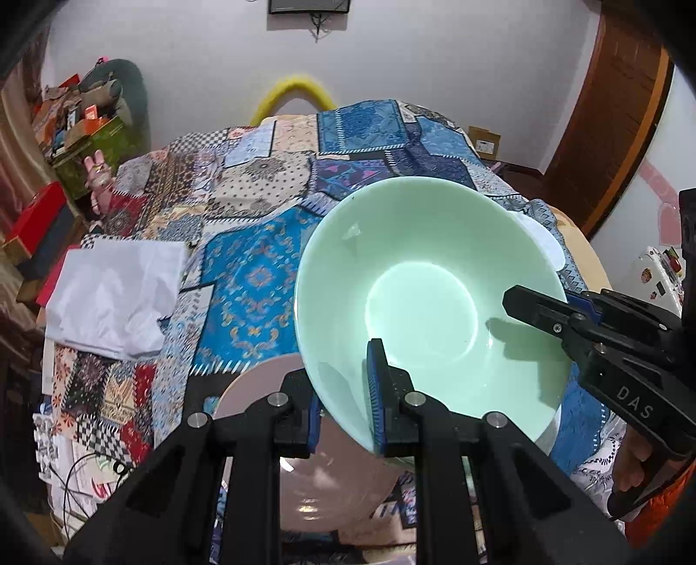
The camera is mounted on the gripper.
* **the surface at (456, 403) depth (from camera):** 12.8 centimetres
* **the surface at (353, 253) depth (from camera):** 13.2 centimetres
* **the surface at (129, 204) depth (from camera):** 60.8 centimetres
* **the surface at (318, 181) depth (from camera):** 52.8 centimetres
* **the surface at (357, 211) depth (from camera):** 12.6 centimetres
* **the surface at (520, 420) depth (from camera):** 10.3 centimetres
